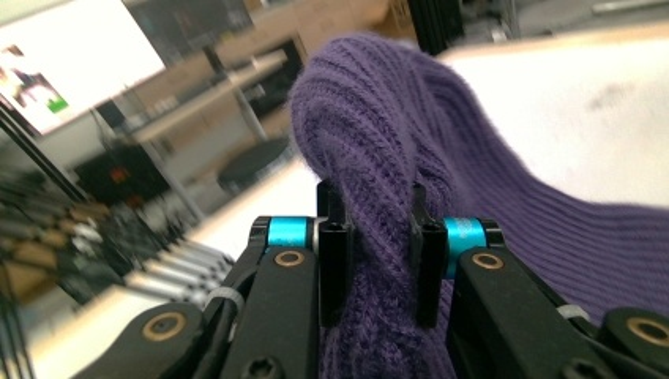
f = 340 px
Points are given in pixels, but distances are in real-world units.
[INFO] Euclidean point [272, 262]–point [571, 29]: 2.98 meters
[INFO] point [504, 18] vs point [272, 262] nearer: point [272, 262]
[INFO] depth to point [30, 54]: 1.29 meters
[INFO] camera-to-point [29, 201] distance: 2.52 meters
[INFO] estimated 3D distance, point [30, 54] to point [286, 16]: 1.76 meters
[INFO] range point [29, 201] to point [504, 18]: 4.04 meters
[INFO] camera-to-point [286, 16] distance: 2.64 meters
